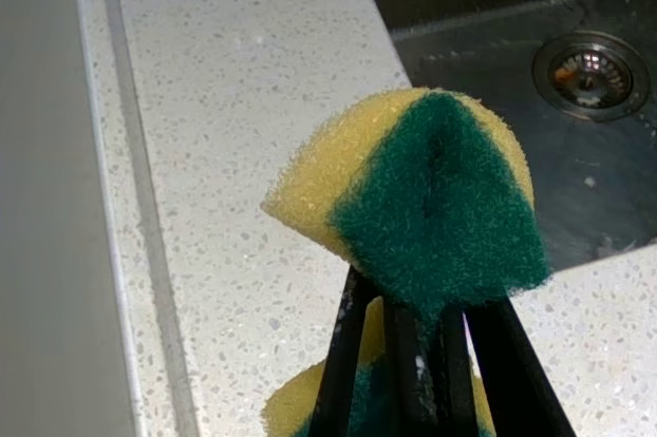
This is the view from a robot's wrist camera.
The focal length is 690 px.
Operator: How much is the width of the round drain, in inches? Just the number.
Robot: 4.6
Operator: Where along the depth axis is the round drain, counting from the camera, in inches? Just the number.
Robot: 27.4
